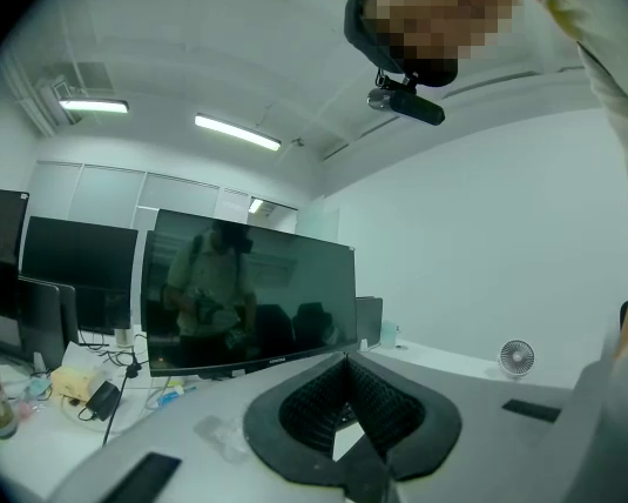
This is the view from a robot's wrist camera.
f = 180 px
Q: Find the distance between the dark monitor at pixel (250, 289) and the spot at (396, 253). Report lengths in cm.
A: ~160 cm
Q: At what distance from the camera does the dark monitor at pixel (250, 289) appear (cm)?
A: ~42 cm
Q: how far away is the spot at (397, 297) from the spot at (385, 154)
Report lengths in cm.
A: ~196 cm
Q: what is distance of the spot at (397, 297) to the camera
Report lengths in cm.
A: ~157 cm
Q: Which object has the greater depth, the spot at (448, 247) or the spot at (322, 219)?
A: The spot at (322, 219)
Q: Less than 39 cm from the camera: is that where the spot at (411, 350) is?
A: Nope
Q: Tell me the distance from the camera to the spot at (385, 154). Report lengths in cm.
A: ~222 cm
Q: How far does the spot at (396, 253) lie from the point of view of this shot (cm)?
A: ~168 cm
